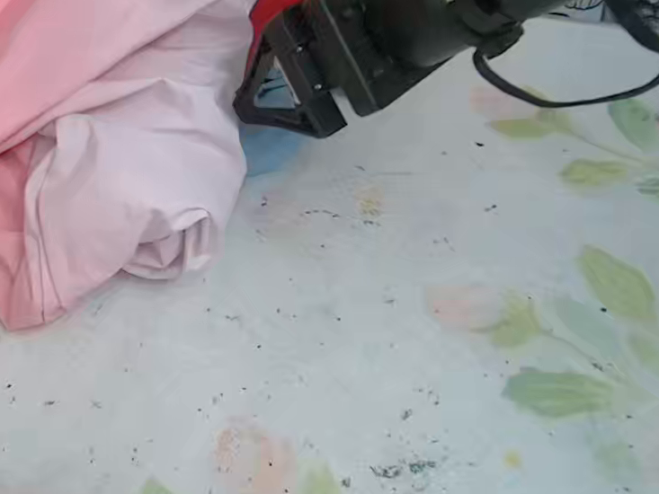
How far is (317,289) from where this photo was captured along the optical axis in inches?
16.59

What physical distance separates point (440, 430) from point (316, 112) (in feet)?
0.567

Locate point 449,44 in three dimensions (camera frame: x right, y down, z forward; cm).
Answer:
(5.2, -9.2, 32.4)

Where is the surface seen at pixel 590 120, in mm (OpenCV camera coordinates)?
(175, -89, 533)

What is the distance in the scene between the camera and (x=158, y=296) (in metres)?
0.404

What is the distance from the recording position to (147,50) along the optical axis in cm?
36.2

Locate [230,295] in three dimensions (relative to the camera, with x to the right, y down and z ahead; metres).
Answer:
(-0.066, 0.031, 0.412)

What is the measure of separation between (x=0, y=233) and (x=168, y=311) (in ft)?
0.402

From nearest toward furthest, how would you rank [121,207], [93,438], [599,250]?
[121,207] < [93,438] < [599,250]

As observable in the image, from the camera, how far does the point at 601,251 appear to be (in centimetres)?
45.7

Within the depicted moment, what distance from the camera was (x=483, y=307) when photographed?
1.392 ft

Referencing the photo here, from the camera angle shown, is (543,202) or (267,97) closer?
(267,97)

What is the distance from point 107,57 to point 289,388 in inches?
8.46

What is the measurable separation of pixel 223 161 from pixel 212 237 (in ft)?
0.145

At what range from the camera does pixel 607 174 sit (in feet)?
1.638

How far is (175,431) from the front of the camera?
0.351m

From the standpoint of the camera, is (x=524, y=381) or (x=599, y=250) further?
(x=599, y=250)

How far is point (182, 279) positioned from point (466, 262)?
18.1cm

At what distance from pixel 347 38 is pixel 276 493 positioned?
224mm

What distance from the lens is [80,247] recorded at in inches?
12.41

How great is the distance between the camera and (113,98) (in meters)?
0.337

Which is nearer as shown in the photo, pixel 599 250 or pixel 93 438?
pixel 93 438

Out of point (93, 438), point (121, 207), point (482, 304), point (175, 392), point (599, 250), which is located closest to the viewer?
point (121, 207)
